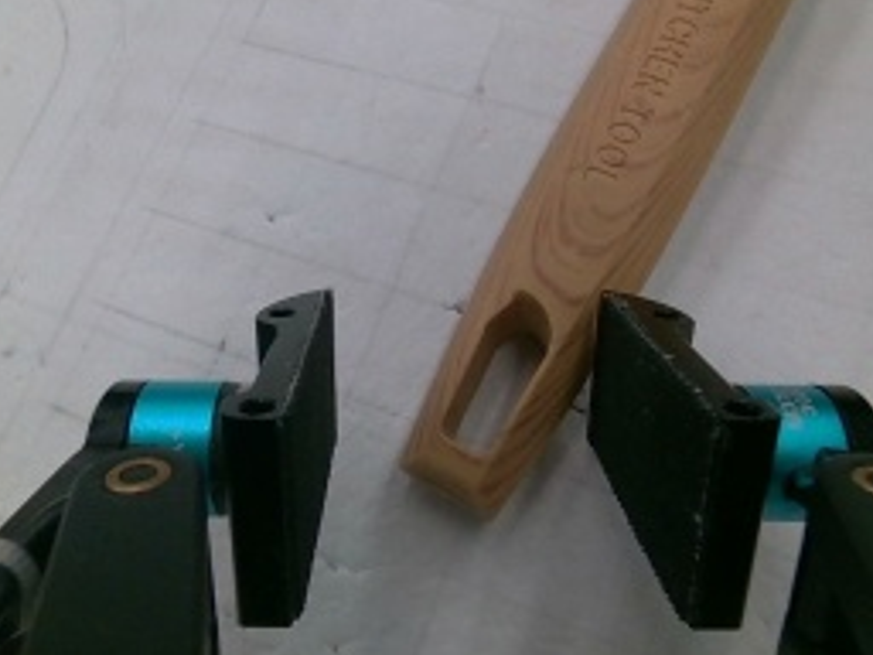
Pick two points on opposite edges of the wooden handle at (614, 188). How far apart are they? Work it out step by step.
True span ≈ 2.2 cm
Edges: (548, 153), (677, 222)
Span in pixels = sqrt((677 - 548)^2 + (222 - 153)^2) = 146 px
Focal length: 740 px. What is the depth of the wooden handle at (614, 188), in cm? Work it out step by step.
Distance = focal length * true span / span in pixels = 740 * 2.2 / 146 = 11.2 cm
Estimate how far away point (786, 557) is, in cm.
9.1
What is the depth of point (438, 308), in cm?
12.4
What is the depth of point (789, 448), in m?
0.073
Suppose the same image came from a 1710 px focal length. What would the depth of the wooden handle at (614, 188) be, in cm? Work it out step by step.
Distance = focal length * true span / span in pixels = 1710 * 2.2 / 146 = 25.8 cm
